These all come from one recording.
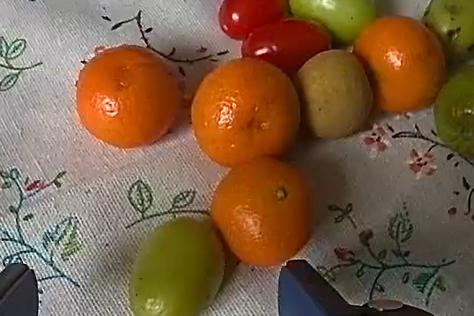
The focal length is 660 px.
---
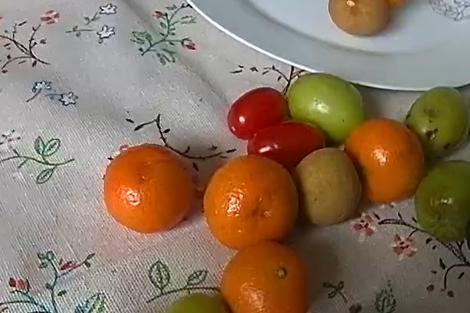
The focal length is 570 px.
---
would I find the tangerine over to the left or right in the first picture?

Left

